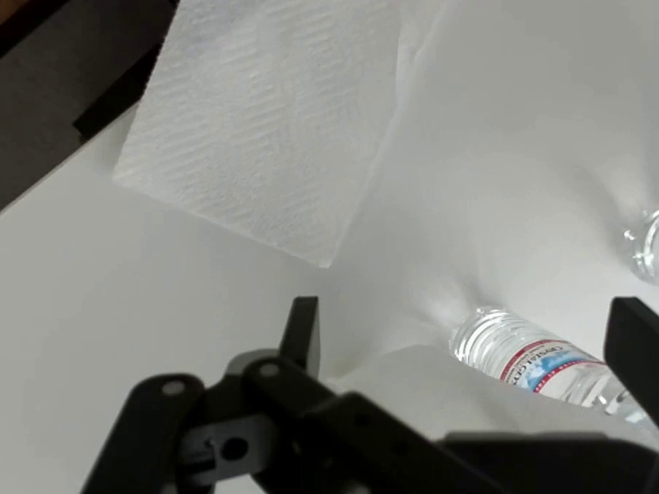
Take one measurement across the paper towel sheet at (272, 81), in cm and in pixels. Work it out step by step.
Physical size ≈ 15.9 cm
Edge pixels: (166, 37), (394, 132)
Size in pixels = sqrt((394 - 166)^2 + (132 - 37)^2) = 247 px
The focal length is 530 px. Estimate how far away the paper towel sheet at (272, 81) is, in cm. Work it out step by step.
Depth = focal length * physical size / size in pixels = 530 * 15.9 / 247 = 34.1 cm
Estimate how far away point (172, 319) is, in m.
0.368
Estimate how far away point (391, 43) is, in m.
0.364
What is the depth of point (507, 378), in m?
0.335
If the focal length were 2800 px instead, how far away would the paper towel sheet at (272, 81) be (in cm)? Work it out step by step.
Depth = focal length * physical size / size in pixels = 2800 * 15.9 / 247 = 180.2 cm
